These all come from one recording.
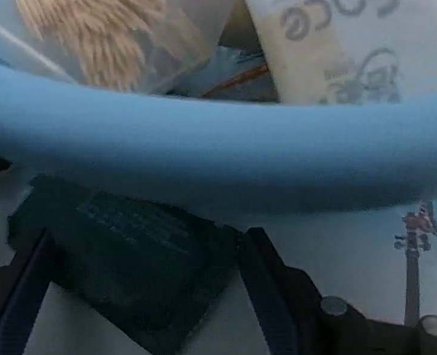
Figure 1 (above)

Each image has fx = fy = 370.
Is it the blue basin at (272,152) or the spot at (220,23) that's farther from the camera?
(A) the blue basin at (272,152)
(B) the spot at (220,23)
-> B
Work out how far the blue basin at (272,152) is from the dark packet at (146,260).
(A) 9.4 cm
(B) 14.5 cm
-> A
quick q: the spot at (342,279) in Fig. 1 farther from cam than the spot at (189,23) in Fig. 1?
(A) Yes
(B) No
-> A
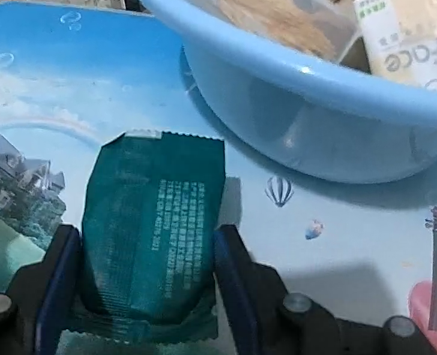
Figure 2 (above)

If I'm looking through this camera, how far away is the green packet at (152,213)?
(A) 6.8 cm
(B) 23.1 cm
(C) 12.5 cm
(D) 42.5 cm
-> C
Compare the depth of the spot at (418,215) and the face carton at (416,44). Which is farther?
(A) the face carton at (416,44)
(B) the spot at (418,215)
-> B
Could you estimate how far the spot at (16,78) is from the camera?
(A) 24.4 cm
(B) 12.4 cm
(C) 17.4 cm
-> A
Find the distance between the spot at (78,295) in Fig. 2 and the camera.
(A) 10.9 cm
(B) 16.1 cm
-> A
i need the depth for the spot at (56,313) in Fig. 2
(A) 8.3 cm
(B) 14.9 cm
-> A
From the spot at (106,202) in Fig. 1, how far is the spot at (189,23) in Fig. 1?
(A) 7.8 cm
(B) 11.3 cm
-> A
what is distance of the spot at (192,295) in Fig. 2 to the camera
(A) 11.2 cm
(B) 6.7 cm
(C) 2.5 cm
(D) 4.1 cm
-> A
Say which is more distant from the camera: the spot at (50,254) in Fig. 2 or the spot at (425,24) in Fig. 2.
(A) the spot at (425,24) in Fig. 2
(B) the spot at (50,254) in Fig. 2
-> A
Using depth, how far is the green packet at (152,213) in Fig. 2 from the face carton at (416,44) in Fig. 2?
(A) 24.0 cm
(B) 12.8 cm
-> B
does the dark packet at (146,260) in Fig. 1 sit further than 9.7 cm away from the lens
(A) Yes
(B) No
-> A
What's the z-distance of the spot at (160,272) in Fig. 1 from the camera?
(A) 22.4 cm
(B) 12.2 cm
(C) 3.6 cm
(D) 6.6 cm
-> B
